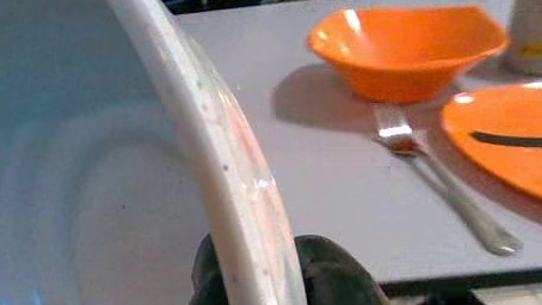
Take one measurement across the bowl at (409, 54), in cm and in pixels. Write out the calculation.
Actual span ≈ 14.9 cm
Endpoints: (319, 56), (497, 53)
Apparent span = √((497 - 319)² + (56 - 53)²) = 178 px
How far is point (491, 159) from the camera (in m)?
0.365
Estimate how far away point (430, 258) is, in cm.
29.7
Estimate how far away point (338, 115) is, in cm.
47.1
